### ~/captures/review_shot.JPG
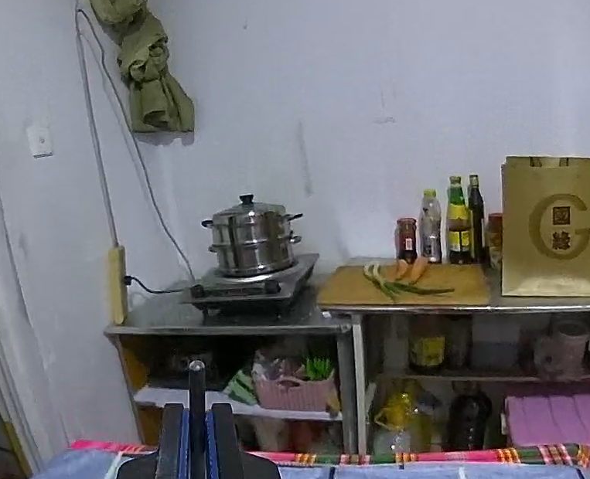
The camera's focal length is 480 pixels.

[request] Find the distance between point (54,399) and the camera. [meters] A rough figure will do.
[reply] 1.1 meters
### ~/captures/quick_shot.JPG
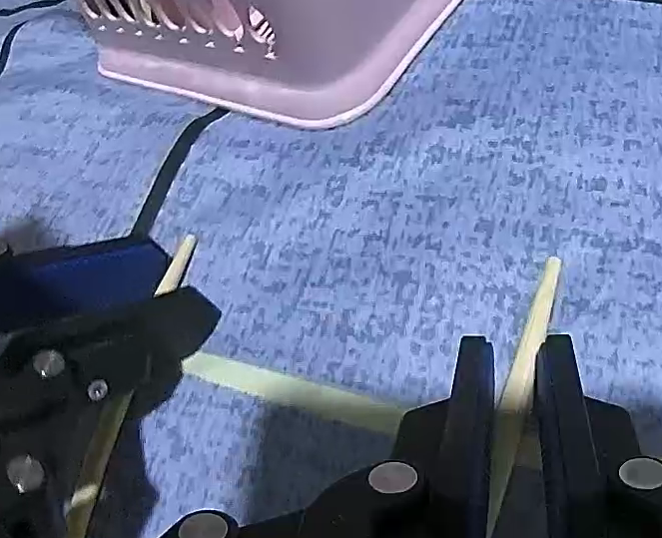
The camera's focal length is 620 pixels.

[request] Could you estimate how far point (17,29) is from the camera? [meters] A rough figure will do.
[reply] 0.3 meters
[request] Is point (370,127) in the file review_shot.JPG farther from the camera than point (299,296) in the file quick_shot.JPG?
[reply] yes
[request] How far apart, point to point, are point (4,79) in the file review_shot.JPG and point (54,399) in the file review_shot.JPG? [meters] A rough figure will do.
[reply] 0.9 meters
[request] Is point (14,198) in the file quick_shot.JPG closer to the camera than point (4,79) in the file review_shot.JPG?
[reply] yes
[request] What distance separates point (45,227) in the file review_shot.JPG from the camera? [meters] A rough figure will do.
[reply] 1.2 meters
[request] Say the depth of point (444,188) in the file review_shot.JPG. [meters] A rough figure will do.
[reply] 1.5 meters
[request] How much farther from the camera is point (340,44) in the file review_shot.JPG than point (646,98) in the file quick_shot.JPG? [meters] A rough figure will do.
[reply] 1.3 meters
